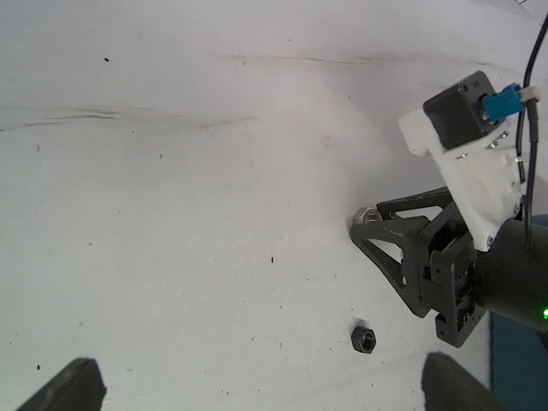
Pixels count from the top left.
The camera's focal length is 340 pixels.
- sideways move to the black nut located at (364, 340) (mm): right 100
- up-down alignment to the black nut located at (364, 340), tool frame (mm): down 158
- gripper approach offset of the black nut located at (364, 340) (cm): 13.5
